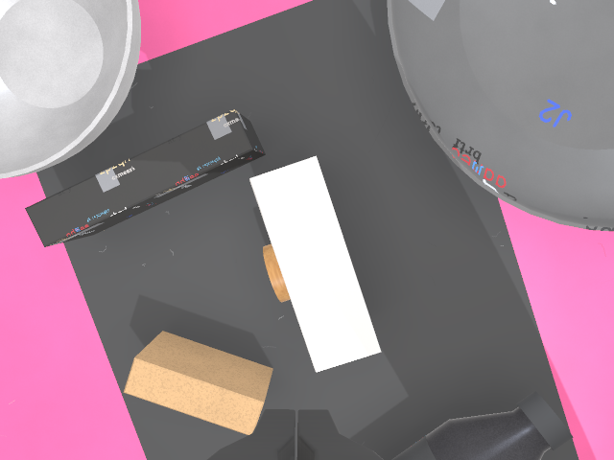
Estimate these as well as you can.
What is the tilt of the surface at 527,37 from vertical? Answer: 90°
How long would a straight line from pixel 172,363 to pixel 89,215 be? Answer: 3.6 in
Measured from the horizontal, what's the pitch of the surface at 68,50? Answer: 0°
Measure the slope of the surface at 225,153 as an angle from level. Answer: 1°
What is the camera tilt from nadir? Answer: 6°
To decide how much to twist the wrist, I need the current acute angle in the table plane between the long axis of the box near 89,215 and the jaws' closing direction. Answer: 25°
